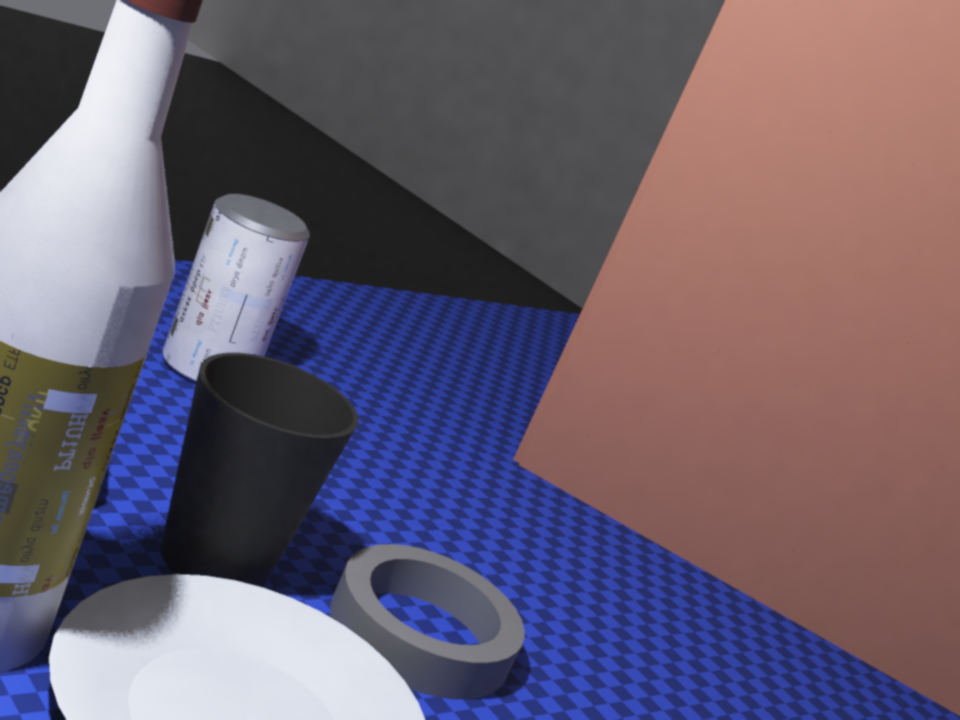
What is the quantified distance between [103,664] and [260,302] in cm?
34.5

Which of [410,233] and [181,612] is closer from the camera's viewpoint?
[181,612]

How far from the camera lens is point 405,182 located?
199.42 inches

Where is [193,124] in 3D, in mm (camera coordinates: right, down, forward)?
(-1010, -830, 4665)

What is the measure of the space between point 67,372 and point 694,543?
0.558 metres

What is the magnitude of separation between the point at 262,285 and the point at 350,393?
14.6 cm

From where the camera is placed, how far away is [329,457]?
663mm

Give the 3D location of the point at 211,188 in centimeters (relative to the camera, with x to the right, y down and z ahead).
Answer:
(-82.3, -52.6, 405.9)

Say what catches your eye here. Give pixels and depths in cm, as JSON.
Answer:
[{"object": "can", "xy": [236, 282], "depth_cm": 86.7}]

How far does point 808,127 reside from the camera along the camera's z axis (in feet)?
2.866

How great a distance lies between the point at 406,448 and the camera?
0.939m

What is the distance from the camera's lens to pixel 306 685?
2.081ft

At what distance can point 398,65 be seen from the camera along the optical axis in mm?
5096

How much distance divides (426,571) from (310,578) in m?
0.066

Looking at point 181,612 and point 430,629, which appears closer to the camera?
point 181,612

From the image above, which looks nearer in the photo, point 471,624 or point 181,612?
point 181,612

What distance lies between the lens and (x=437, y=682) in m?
0.673

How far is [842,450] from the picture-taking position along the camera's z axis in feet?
2.959
